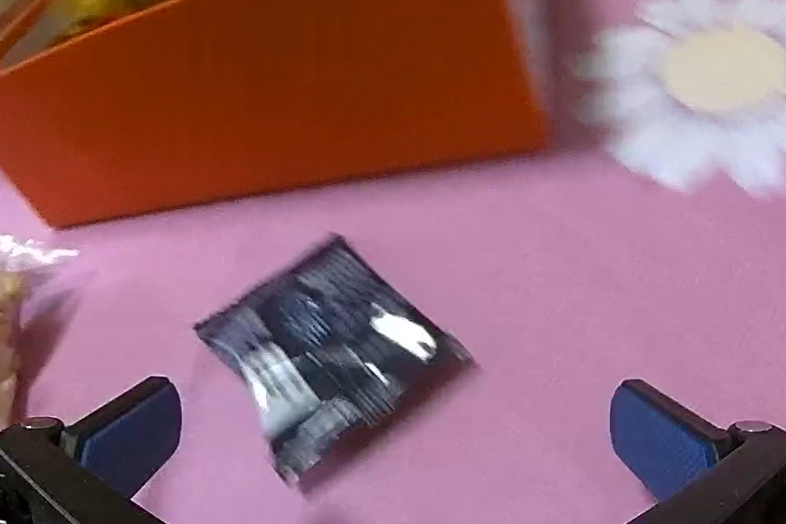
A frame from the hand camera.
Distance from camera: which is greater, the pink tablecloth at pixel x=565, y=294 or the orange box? The orange box.
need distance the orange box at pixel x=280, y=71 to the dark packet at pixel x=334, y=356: Approximately 10.7 centimetres.
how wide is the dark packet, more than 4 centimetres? Yes.
